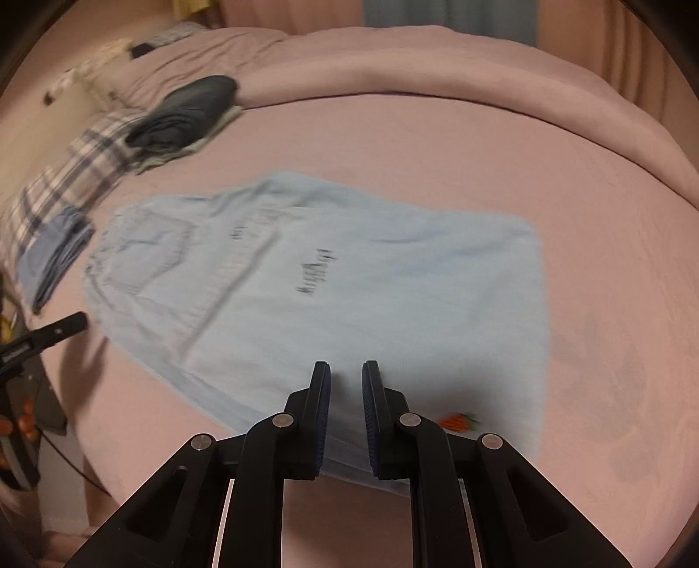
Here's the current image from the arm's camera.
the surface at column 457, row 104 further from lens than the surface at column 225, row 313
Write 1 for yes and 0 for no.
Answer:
1
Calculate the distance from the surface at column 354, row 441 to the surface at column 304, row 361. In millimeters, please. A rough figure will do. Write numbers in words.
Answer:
Fifty-two millimetres.
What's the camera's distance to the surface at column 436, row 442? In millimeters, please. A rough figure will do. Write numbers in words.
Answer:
Sixty-three millimetres.
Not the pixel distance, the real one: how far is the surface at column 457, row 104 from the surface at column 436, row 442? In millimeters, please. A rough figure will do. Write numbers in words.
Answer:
Four hundred seventy-seven millimetres.
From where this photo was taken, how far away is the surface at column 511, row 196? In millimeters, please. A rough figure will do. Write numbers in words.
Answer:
Two hundred eight millimetres.
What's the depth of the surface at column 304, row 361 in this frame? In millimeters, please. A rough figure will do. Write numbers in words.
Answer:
One hundred forty-six millimetres.
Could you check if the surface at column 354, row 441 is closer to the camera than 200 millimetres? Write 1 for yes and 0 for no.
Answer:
1
